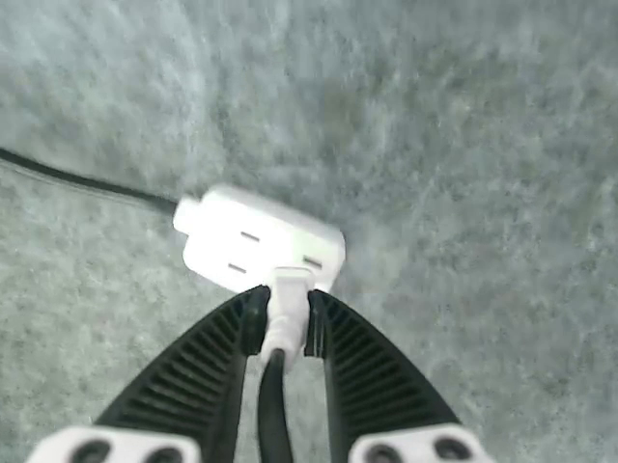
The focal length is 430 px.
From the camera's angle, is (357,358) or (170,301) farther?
(170,301)

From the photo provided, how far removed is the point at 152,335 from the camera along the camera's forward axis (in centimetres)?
17.7

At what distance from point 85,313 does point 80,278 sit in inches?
0.62

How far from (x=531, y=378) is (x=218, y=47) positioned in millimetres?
170

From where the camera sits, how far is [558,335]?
0.551 feet

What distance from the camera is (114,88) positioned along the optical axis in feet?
0.478

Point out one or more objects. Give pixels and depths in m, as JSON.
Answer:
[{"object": "gripped plug", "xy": [288, 323], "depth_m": 0.111}]

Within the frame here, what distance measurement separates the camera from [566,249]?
6.17 inches

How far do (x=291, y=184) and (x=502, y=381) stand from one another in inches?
4.56

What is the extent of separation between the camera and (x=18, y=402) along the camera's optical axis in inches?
7.55

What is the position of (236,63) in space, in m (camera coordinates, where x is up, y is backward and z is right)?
(0.055, -0.141, -0.027)

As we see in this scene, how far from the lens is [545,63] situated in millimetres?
137

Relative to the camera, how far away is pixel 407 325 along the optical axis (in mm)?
170

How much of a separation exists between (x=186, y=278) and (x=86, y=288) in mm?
41

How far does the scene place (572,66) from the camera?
13.7 centimetres

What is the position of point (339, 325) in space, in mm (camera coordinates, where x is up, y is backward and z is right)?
(-24, -111, 5)

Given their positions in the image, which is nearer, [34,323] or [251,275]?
[251,275]

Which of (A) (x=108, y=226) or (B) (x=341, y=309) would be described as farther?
(A) (x=108, y=226)
